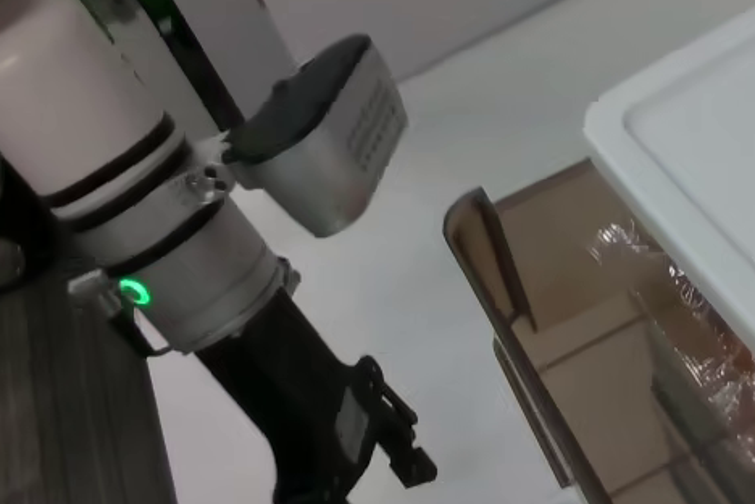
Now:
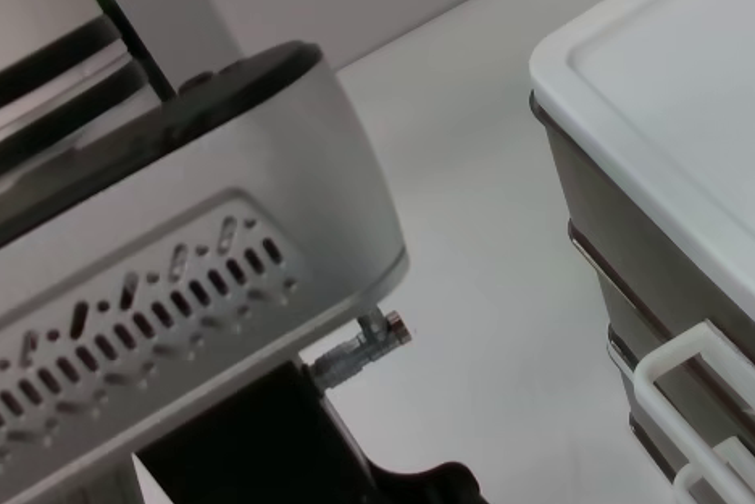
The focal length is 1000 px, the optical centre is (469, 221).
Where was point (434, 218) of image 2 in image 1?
hidden
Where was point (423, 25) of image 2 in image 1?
[476, 42]
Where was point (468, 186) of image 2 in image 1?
hidden
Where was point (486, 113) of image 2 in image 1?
[535, 138]
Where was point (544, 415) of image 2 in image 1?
hidden
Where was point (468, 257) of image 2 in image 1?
hidden
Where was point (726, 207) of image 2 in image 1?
out of view
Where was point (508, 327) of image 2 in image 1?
hidden
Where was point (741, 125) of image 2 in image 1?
out of view
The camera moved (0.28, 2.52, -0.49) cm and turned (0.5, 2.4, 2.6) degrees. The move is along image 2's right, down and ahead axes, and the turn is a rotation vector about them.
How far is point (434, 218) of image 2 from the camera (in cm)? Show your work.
Match in image 1: hidden, so can't triangulate
Depth by eye ≈ 72.7 cm
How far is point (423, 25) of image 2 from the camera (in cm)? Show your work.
Match in image 1: (476, 42)
Lens distortion: small
Without the rotation = (476, 42) rotated by (-0.5, -2.4, -2.6) degrees = (426, 52)
Disparity in y = 52 - 25 = 27 px
Pixels from centre = 52 - 221 = -169 px
Depth = (focal length × move down - pixels from centre × move ahead) / disparity = (1000 × 2.52 - (-169) × (-0.49)) / 27 = (2520 - 82.81) / 27 = 2437.19 / 27 = 90.3 cm
